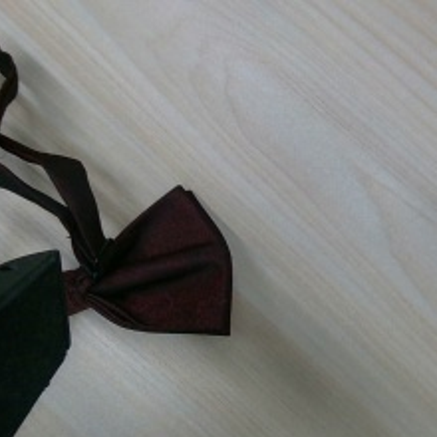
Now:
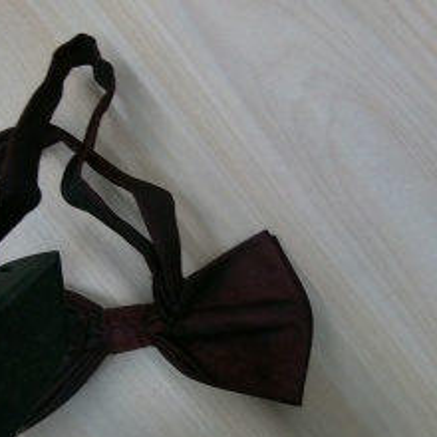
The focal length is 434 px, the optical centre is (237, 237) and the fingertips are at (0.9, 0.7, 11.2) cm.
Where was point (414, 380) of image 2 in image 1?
[339, 302]
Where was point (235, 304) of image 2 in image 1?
[157, 255]
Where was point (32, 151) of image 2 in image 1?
out of view
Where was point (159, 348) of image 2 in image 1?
[94, 306]
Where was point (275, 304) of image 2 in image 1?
[194, 249]
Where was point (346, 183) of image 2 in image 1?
[250, 134]
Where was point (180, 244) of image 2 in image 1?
[97, 207]
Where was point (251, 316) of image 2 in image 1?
[172, 262]
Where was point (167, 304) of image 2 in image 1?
[89, 260]
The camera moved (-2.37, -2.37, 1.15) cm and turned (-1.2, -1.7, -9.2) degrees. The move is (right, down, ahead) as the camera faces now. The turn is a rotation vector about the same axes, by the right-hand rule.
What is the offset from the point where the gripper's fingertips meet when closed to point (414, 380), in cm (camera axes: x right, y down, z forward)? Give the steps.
Same point in image 1: (339, 302)
Lens distortion: small
With the camera's turn undone = (339, 302) rotated by (1.2, 1.7, 9.2) degrees = (341, 310)
Parallax in x = 341 - 414 = -73 px
Pixels from centre = 341 - 237 = 104 px
Depth = (focal length · move right - pixels from centre · move ahead) / parallax = (434 · (-2.37) - 104 · 1.15) / (-73) = (-1028.58 - 119.6) / (-73) = -1148.18 / (-73) = 15.7 cm
Right of the camera = (x - centre x) · depth / focal length = (414 - 237) · 15.7 / 434 = 6.4 cm
Down from the camera = (y - centre y) · depth / focal length = (380 - 237) · 15.7 / 434 = 5.2 cm
Offset = (right, down, depth) - fingertips = (6.4, 5.2, 15.7) - (0.9, 0.7, 11.2) = (5.5, 4.5, 4.5) cm
Between the fingers? no
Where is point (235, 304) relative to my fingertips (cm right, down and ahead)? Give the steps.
Same point in image 1: (157, 255)
Lens distortion: small
With the camera's turn undone = (157, 255) rotated by (1.2, 1.7, 9.2) degrees = (169, 234)
Parallax in y = 234 - 304 = -70 px
Pixels from centre = 234 - 237 = -3 px
Depth = (focal length · move down - pixels from centre · move ahead) / parallax = (434 · (-2.37) - (-3) · 1.15) / (-70) = (-1028.58 - (-3.45)) / (-70) = -1025.13 / (-70) = 14.6 cm
Right of the camera = (x - centre x) · depth / focal length = (235 - 237) · 14.6 / 434 = -0.1 cm
Down from the camera = (y - centre y) · depth / focal length = (304 - 237) · 14.6 / 434 = 2.3 cm
Offset = (right, down, depth) - fingertips = (-0.1, 2.3, 14.6) - (0.9, 0.7, 11.2) = (-1.0, 1.6, 3.4) cm
Between the fingers? no
